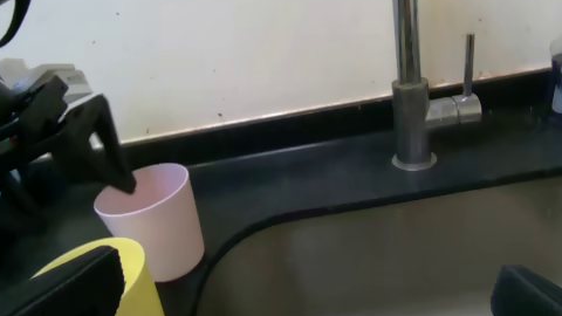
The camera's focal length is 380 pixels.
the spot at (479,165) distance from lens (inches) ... 14.8
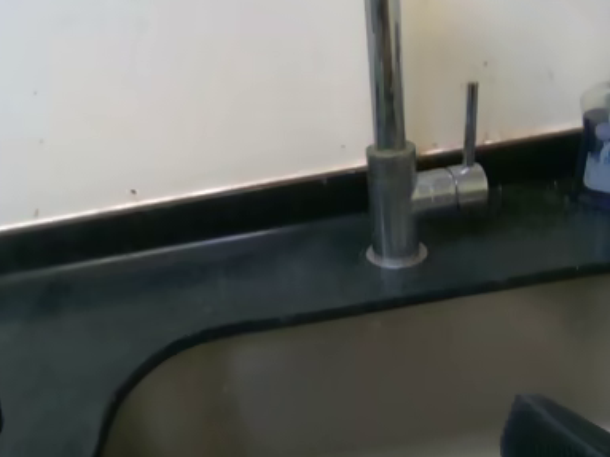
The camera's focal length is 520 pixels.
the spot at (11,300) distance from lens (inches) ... 17.6
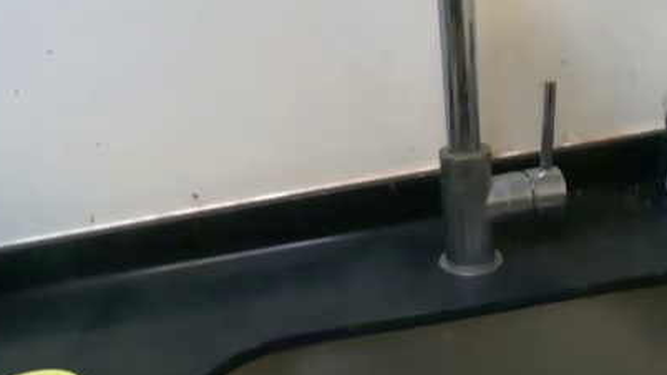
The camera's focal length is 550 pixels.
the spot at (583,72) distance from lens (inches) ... 18.9
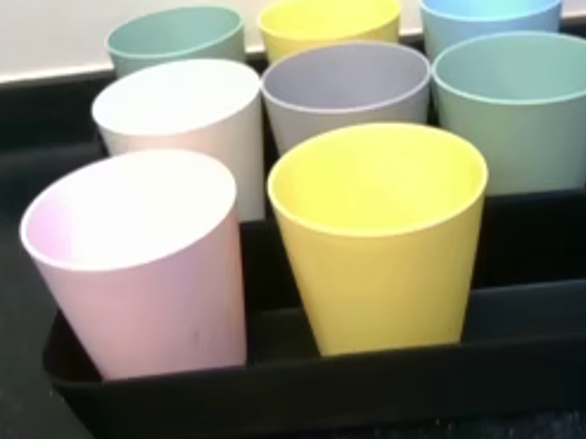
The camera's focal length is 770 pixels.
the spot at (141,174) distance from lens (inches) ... 11.5
